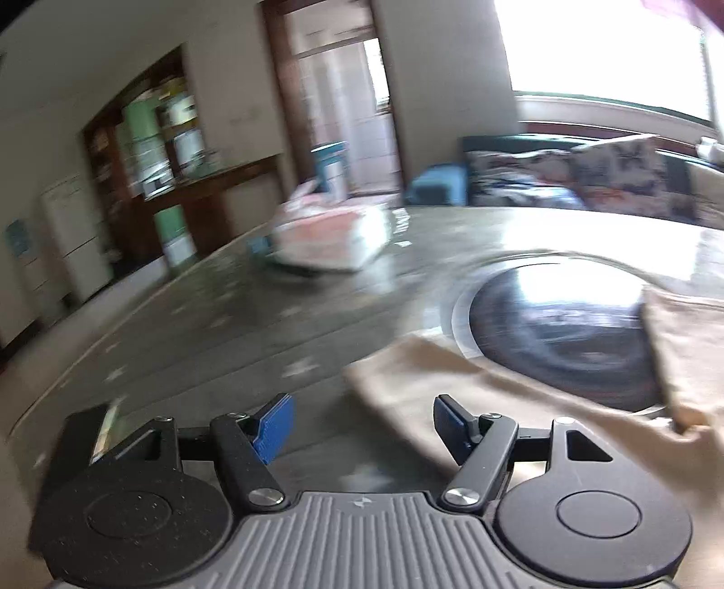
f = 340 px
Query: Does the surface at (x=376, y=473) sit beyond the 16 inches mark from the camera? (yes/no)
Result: No.
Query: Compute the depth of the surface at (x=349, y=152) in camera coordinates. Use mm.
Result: Depth: 3995 millimetres.
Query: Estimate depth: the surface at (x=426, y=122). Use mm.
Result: That's 1803 millimetres.
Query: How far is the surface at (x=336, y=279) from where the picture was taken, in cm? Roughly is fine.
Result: Roughly 40 centimetres.
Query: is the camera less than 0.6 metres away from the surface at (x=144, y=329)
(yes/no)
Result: Yes.
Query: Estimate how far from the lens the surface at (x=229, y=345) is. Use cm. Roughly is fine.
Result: 31 centimetres, roughly.
